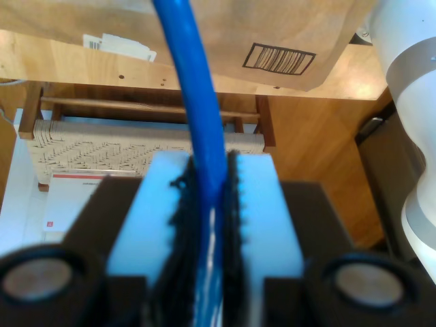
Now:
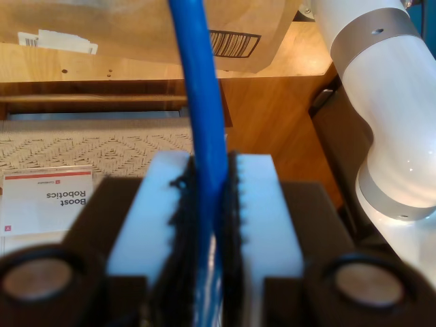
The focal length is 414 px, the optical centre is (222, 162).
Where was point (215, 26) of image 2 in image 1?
[271, 41]
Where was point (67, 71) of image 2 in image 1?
[123, 77]
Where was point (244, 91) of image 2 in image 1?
[291, 112]
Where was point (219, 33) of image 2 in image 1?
[274, 49]
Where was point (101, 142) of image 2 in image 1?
[146, 150]
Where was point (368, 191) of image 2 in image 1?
[416, 223]
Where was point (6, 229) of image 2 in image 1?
[48, 225]
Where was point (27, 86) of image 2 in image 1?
[83, 90]
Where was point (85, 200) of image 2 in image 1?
hidden
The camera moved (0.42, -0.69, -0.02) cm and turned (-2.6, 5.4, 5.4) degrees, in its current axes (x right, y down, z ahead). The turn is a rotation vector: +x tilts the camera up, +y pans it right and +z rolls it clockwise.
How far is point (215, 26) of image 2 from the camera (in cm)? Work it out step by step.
Same point in image 1: (271, 41)
Lens distortion: small
Without the rotation = (271, 41) rotated by (2.6, -5.4, -5.4) degrees = (220, 19)
Parallax in y = 19 - 26 = -7 px, too small to triangulate
Depth by eye ≈ 44.3 cm
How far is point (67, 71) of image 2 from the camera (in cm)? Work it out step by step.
Same point in image 1: (123, 77)
Lens distortion: small
Without the rotation = (123, 77) rotated by (2.6, -5.4, -5.4) degrees = (71, 66)
Parallax in y = 66 - 71 = -5 px, too small to triangulate
Depth by eye ≈ 57.2 cm
